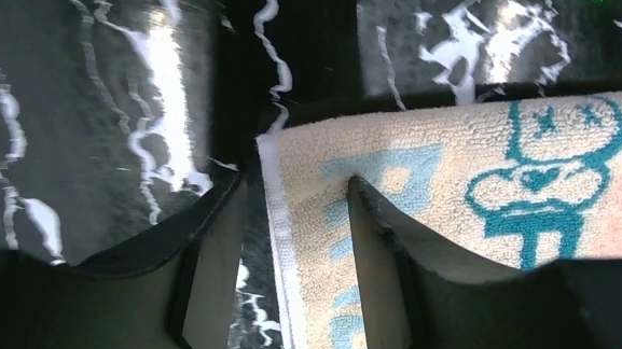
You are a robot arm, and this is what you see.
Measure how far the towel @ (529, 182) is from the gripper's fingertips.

8.7 centimeters

